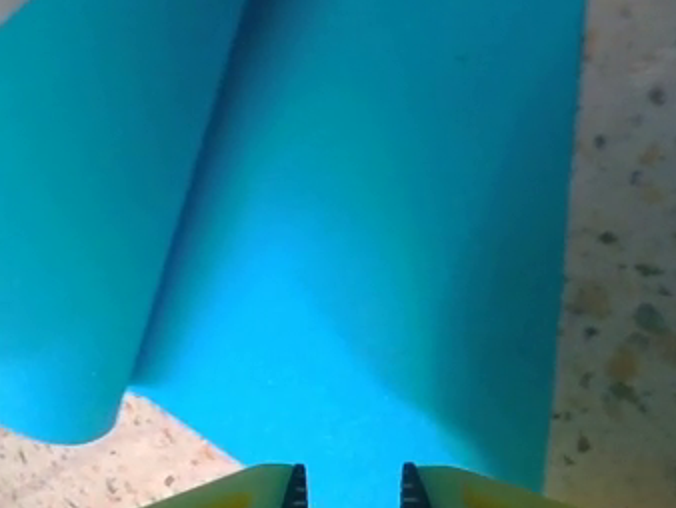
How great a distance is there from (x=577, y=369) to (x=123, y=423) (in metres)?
0.12

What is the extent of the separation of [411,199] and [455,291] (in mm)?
12

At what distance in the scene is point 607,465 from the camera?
0.09 m

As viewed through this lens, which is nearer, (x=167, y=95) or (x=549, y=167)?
(x=549, y=167)

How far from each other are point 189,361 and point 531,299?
77 mm

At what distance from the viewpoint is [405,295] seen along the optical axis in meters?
0.10

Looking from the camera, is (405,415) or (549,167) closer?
(549,167)

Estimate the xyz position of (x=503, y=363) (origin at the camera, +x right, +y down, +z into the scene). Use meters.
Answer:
(0.019, 0.012, 0.090)

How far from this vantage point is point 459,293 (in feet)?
0.30

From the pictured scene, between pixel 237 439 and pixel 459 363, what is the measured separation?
5.9cm

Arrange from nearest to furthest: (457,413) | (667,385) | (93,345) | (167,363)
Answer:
(667,385) < (457,413) < (93,345) < (167,363)

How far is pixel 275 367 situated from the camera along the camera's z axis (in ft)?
0.41

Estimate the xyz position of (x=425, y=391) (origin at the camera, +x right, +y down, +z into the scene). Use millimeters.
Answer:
(11, 17, 101)

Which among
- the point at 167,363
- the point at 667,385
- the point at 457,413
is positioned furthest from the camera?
the point at 167,363

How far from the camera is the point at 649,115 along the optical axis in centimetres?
6.7

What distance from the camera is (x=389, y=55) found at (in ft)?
0.28

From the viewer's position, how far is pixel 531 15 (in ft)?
0.23

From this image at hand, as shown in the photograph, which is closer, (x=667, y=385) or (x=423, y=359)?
(x=667, y=385)

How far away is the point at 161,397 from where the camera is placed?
0.15 meters

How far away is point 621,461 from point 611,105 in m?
0.04

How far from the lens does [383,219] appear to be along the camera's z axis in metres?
0.10

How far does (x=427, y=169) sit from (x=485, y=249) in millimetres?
11

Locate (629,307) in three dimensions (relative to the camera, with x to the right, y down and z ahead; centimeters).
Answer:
(2.8, 0.5, 7.6)
